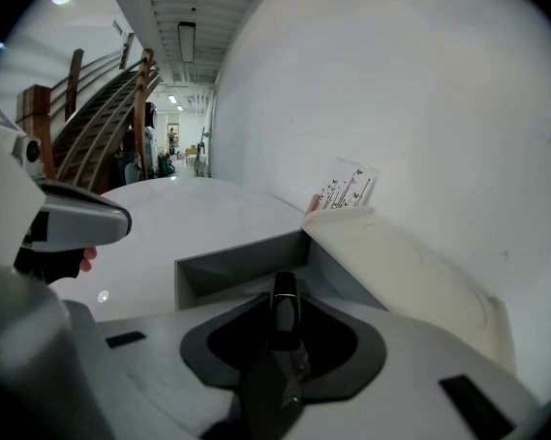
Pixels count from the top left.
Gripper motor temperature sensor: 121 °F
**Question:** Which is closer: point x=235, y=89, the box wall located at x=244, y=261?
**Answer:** The box wall located at x=244, y=261

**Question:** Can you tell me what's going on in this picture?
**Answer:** A black gripper reaches over a white table with an open grey box beside a white wall, with a wooden staircase and a long corridor in the background.

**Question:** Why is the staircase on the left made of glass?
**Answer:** It isn't; it looks wooden

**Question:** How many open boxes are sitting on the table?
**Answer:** Just one

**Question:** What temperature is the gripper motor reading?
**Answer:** 121 °F

